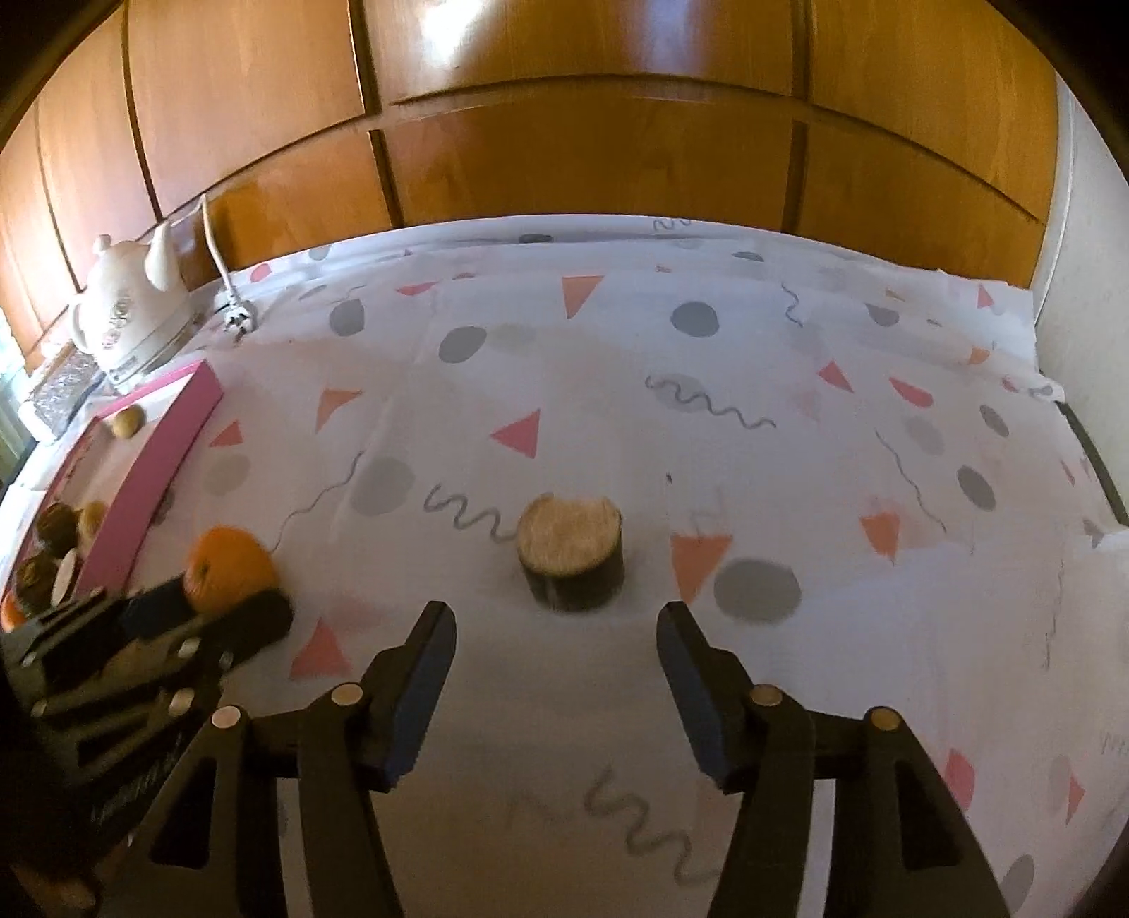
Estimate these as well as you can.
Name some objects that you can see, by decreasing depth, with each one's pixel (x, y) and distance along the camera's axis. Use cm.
white power plug: [240, 316]; 29.9 cm
brown round object: [570, 552]; 12.6 cm

